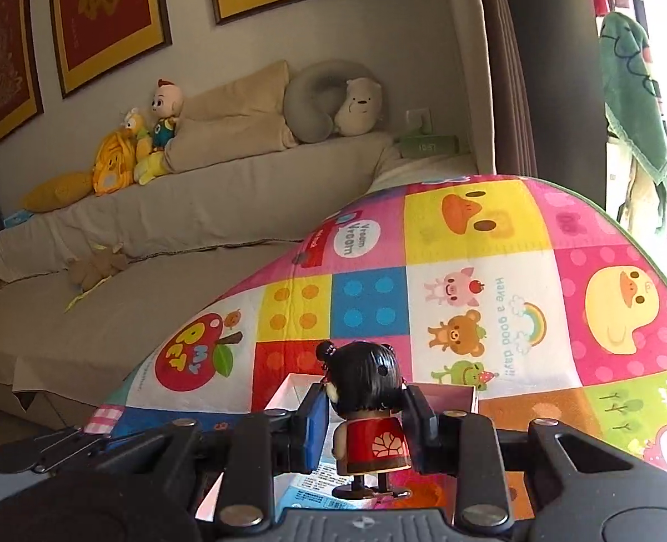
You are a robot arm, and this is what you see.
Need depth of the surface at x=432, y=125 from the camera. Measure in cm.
126.2
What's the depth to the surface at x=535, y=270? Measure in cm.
49.0
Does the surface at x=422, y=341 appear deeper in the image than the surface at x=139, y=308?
nope
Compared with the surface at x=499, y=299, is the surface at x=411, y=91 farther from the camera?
yep
